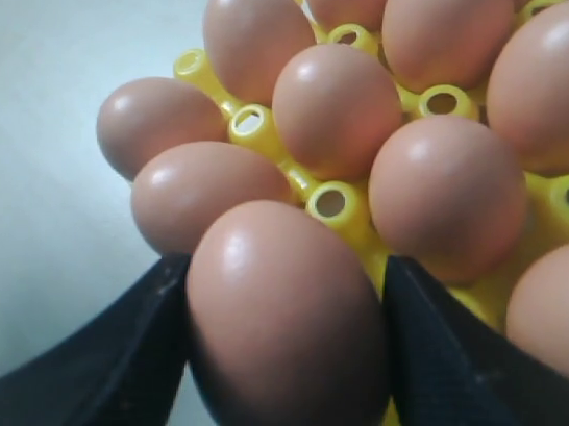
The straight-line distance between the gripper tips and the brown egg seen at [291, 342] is 0.03m.
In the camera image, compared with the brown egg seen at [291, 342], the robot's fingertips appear higher.
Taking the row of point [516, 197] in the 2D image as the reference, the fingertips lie below it.
